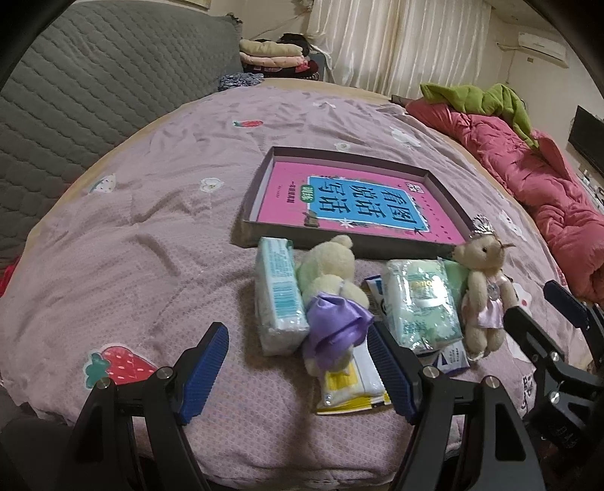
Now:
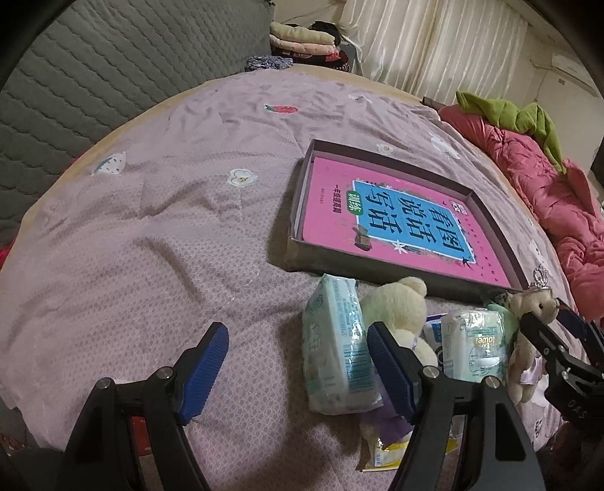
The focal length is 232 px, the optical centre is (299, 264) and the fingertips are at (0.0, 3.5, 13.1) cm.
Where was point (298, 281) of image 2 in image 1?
[252, 254]
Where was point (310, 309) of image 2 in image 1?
[256, 267]
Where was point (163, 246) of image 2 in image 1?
[149, 238]
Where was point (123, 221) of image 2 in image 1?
[117, 227]
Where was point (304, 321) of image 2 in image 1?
[255, 281]
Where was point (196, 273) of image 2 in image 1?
[174, 254]
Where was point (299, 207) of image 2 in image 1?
[256, 200]
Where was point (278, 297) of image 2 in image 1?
[235, 265]
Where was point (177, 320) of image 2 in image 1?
[160, 292]
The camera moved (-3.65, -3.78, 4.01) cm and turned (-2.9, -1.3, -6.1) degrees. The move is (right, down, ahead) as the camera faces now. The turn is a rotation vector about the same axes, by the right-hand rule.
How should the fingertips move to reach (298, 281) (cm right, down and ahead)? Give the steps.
Match in image 1: (252, 254)
Lens distortion: small
Corrected for the turn = (252, 254) rotated by (2.9, 1.3, 6.1) degrees = (259, 238)
Disparity in y = 238 - 281 = -43 px
Pixels from centre = 238 - 264 = -26 px
Depth = (focal length * move down - pixels from centre * move ahead) / disparity = (232 * (-3.78) - (-26) * 4.01) / (-43) = (-876.96 - (-104.26)) / (-43) = -772.7 / (-43) = 18.0 cm
Right of the camera = (x - centre x) * depth / focal length = (298 - 299) * 18.0 / 232 = -0.1 cm
Down from the camera = (y - centre y) * depth / focal length = (281 - 264) * 18.0 / 232 = 1.3 cm
From the fingertips = (right, down, depth) - fingertips = (-0.1, 1.3, 18.0) - (0.0, 3.5, 13.1) = (-0.1, -2.2, 4.9) cm
Would closing now pinch that exact spot? no
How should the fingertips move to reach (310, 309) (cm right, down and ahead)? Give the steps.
Match in image 1: (256, 267)
Lens distortion: small
Corrected for the turn = (256, 267) rotated by (2.9, 1.3, 6.1) degrees = (262, 251)
Disparity in y = 251 - 309 = -58 px
Pixels from centre = 251 - 264 = -13 px
Depth = (focal length * move down - pixels from centre * move ahead) / disparity = (232 * (-3.78) - (-13) * 4.01) / (-58) = (-876.96 - (-52.13)) / (-58) = -824.83 / (-58) = 14.2 cm
Right of the camera = (x - centre x) * depth / focal length = (310 - 299) * 14.2 / 232 = 0.7 cm
Down from the camera = (y - centre y) * depth / focal length = (309 - 264) * 14.2 / 232 = 2.8 cm
From the fingertips = (right, down, depth) - fingertips = (0.7, 2.8, 14.2) - (0.0, 3.5, 13.1) = (0.7, -0.7, 1.1) cm
Would closing now pinch that exact spot? maybe
